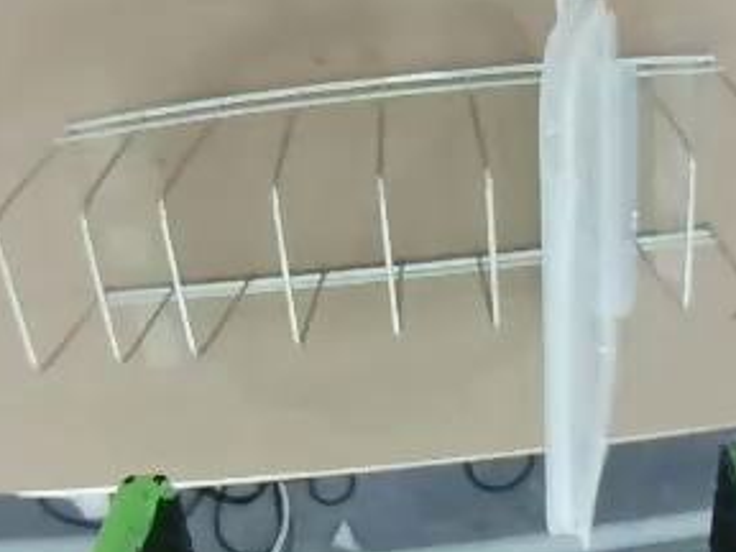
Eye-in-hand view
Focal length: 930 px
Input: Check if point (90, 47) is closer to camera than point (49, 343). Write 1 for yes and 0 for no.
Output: 1
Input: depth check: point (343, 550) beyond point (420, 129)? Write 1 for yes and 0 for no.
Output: 1
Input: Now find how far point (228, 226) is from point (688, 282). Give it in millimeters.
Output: About 222 mm.
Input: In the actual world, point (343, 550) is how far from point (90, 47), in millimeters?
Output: About 1407 mm.
